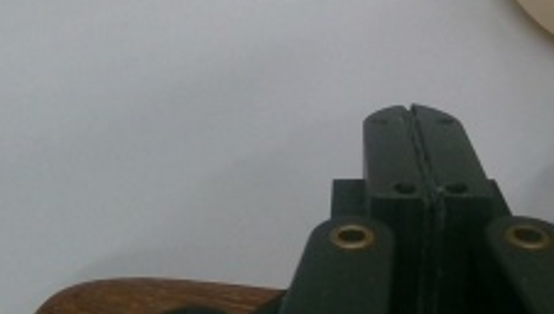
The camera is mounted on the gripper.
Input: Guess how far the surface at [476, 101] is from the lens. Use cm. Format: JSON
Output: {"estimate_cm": 15.0}
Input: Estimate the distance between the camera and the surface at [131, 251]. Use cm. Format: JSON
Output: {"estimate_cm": 13.7}
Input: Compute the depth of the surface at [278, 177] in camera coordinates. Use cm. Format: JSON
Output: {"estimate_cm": 14.4}
